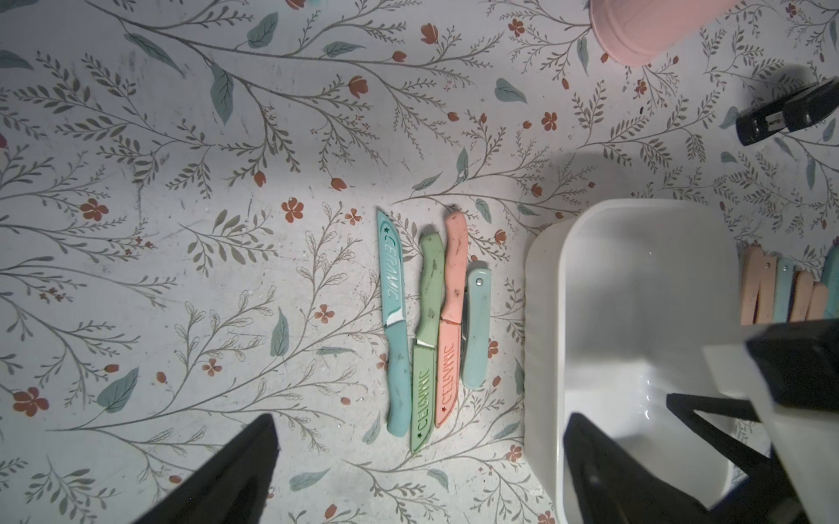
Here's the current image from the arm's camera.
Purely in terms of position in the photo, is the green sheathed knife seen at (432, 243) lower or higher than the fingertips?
Higher
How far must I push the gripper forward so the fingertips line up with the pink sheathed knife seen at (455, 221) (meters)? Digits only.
0.166
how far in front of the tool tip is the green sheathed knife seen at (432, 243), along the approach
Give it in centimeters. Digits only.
15.6
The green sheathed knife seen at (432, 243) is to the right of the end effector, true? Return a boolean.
True
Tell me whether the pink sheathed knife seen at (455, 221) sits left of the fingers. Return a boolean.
False
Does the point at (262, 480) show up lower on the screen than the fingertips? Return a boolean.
True
